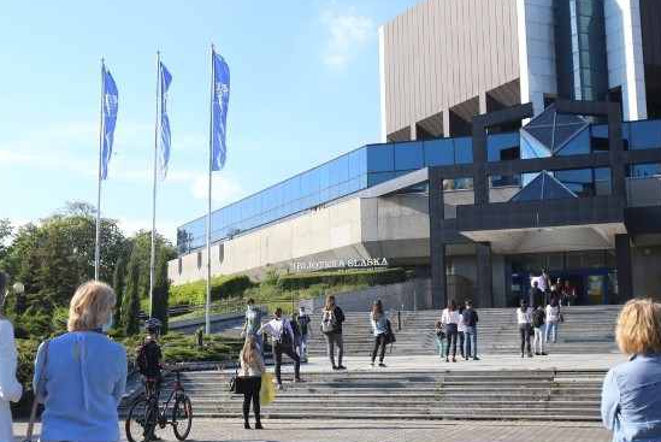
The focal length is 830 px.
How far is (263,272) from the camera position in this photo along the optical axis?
58088mm

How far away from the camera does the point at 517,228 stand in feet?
125

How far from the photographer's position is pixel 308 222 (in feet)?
175

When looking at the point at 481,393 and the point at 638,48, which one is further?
the point at 638,48

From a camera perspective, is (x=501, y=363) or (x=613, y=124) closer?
(x=501, y=363)

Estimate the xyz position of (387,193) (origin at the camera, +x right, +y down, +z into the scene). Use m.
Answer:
(3.19, -1.56, 46.87)

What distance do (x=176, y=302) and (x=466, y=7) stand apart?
94.9 feet

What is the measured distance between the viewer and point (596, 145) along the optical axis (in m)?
44.8

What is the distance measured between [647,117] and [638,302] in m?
51.1

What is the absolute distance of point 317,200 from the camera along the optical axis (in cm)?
5463

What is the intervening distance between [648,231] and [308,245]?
21.2 m

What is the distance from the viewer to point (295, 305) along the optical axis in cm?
3834

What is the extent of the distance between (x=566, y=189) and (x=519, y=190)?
2774 mm

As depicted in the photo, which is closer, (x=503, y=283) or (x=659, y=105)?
(x=503, y=283)

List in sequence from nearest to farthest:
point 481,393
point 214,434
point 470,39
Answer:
point 214,434
point 481,393
point 470,39

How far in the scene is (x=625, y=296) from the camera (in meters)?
38.3

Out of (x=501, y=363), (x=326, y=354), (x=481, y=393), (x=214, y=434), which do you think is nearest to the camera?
(x=214, y=434)

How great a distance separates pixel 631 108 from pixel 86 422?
49.9 m

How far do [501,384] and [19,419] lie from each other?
9.96 meters

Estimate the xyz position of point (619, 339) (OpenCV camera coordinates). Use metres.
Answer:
(1.44, 0.59, 4.20)

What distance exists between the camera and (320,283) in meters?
46.3

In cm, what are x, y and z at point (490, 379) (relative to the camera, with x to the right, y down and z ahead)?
(340, 337, 1778)

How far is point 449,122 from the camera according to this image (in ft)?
190
